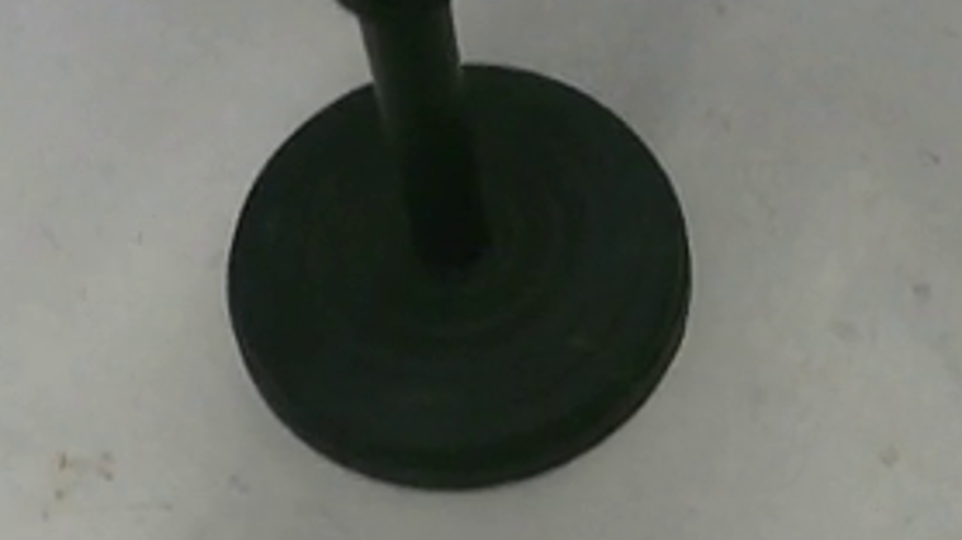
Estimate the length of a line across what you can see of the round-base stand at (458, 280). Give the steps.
Physical size ≈ 10.9 cm
Endpoints: (233, 327), (687, 234)
Size in pixels = √((687 - 233)² + (327 - 234)²) = 463 px
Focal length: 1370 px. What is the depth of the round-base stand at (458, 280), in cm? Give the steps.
Depth = focal length · physical size / size in pixels = 1370 · 10.9 / 463 = 32.3 cm
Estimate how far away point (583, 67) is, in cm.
35.3
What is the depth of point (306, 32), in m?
0.36
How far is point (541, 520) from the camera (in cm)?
30.7
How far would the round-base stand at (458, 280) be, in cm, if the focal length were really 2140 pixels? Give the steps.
Depth = focal length · physical size / size in pixels = 2140 · 10.9 / 463 = 50.4 cm
